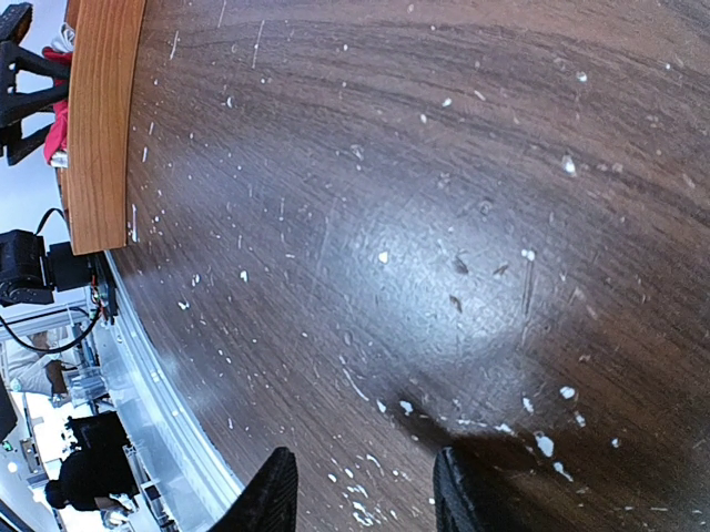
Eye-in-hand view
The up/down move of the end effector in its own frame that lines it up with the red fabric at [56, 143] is 87 millimetres up.
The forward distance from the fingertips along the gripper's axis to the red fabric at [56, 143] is 189 millimetres.
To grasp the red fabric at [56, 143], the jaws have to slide left.
